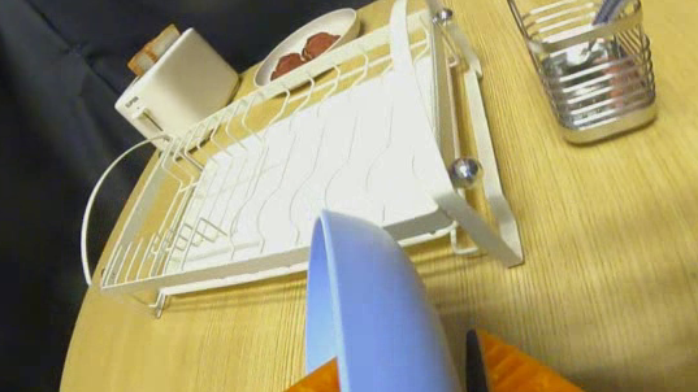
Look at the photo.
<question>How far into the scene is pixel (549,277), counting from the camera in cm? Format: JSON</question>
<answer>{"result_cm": 21.0}</answer>
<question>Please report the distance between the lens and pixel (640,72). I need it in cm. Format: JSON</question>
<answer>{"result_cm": 19.6}</answer>
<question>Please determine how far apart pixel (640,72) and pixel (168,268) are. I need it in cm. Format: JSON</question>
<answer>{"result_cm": 49.5}</answer>
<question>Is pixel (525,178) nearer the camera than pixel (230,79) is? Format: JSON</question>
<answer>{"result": true}</answer>
